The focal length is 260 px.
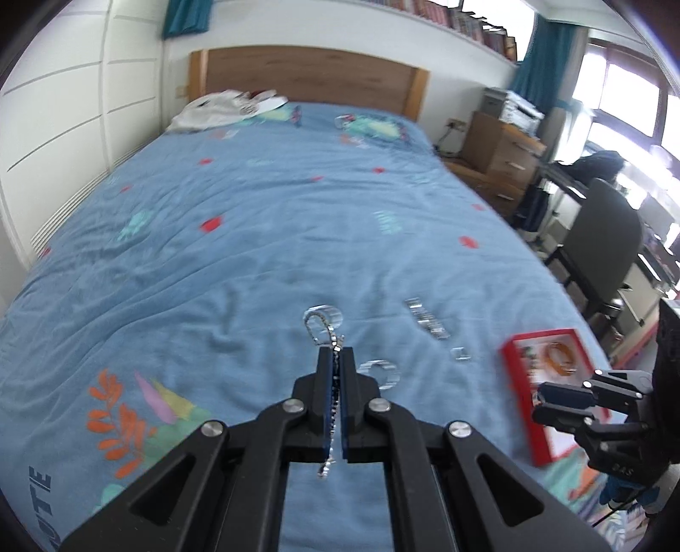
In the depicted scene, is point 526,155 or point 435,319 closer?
point 435,319

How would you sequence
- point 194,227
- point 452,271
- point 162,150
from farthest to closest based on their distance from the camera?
point 162,150 → point 452,271 → point 194,227

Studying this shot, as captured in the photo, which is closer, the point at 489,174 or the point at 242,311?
the point at 242,311

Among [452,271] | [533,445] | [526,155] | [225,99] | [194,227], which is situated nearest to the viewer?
[533,445]

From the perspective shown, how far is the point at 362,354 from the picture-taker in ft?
0.99

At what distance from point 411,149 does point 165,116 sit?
5.577ft

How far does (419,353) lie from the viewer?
0.31 m

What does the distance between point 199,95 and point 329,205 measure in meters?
1.53

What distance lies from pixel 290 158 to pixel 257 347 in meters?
0.65

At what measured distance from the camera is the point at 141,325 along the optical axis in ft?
0.87

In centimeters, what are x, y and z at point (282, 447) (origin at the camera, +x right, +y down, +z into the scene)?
(-1.5, 4.5, 6.1)

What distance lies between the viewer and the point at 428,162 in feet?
3.38

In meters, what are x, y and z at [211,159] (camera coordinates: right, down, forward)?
(-0.393, -0.394, 0.676)

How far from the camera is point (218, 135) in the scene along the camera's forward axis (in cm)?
87.9

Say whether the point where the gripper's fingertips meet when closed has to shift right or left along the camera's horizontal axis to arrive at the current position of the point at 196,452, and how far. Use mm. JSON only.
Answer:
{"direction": "left", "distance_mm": 39}

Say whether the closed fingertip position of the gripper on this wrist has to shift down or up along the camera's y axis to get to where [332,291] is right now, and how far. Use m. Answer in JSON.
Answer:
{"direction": "up", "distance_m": 0.026}

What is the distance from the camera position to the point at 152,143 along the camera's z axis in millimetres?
829

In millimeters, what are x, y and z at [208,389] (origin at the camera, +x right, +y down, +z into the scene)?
(-137, 111, 239)

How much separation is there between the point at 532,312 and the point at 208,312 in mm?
559

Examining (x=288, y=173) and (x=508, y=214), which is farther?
(x=508, y=214)

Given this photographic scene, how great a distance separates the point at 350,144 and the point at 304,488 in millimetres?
1084

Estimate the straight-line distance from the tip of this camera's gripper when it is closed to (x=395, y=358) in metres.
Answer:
0.19

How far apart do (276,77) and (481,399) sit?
5.932 ft

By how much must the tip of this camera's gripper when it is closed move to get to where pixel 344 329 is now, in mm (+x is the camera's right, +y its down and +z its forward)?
(8, 20, 192)

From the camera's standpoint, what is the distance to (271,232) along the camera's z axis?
0.43 m

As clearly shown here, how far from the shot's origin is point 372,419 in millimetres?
76

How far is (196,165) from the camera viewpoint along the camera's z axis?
2.051ft
